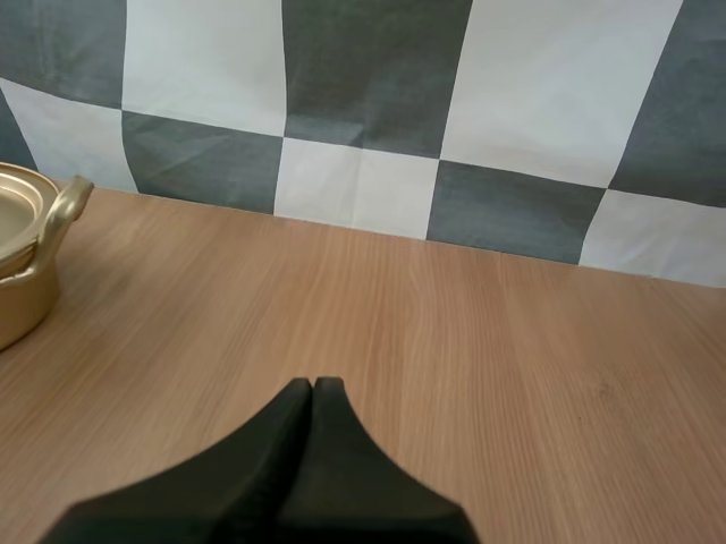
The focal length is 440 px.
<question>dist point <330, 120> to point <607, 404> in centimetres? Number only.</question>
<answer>33.5</answer>
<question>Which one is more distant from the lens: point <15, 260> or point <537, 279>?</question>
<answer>point <537, 279></answer>
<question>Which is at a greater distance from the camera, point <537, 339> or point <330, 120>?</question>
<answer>point <330, 120></answer>
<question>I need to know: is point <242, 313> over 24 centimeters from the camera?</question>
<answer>Yes</answer>
